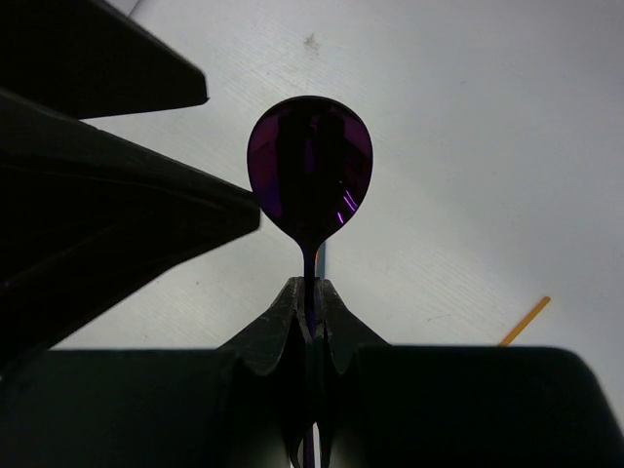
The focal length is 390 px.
Prompt: What's the depth of point (540, 162) in this frame?
Response: 32.8 cm

Prompt: How far does point (279, 327) lie from the point of view of this shot?
Response: 9.2 cm

Prompt: What depth does the camera see the purple spoon at pixel (310, 161) at?
Response: 11.8 cm

Prompt: How far away from the viewer does point (475, 38) sit?
Response: 33.3 cm

Prompt: Please report the distance between the lens and point (496, 318).
Response: 33.2 cm

